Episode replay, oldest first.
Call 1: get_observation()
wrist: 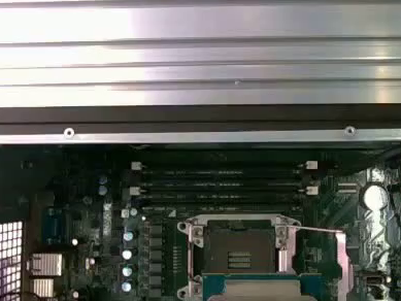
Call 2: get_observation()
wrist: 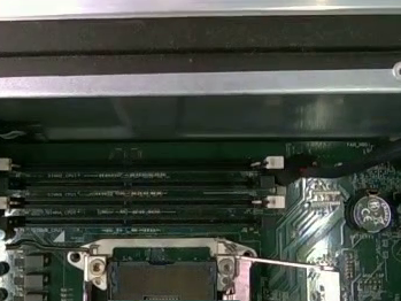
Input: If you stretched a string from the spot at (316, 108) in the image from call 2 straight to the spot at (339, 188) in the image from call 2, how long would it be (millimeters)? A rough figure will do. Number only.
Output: 90
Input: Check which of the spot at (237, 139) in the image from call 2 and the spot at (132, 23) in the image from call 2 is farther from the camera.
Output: spot at (237, 139) in the image from call 2
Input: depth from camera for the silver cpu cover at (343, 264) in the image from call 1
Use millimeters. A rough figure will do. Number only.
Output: 277
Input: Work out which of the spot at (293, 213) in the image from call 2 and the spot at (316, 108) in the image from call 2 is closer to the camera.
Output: spot at (316, 108) in the image from call 2
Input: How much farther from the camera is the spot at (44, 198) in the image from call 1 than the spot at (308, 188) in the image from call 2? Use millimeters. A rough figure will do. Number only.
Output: 79
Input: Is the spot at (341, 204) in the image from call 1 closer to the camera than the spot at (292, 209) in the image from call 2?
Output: No.
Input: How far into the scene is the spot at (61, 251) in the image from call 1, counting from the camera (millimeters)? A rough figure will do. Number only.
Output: 335
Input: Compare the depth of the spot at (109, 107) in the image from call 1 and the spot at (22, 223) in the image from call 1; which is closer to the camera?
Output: spot at (109, 107) in the image from call 1
